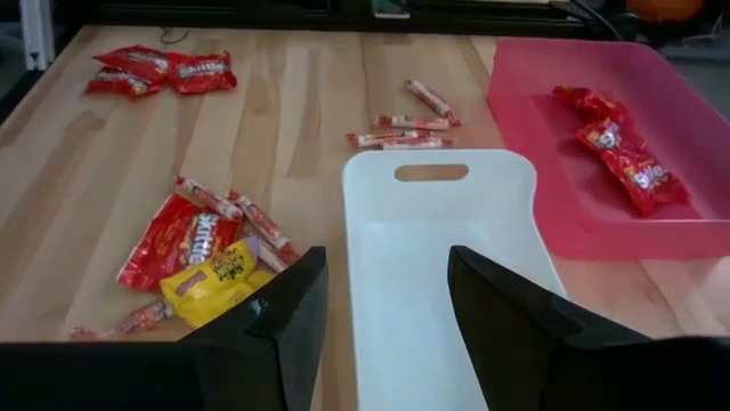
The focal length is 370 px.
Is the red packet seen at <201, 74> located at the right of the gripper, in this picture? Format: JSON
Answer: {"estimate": false}
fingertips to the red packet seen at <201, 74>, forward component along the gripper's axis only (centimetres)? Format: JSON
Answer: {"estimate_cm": 35.6}
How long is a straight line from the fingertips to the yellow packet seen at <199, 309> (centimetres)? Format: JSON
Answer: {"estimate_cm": 18.7}
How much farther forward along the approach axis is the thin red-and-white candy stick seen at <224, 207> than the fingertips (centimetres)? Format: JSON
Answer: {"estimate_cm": 19.1}
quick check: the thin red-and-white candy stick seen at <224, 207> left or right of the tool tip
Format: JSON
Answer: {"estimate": "left"}
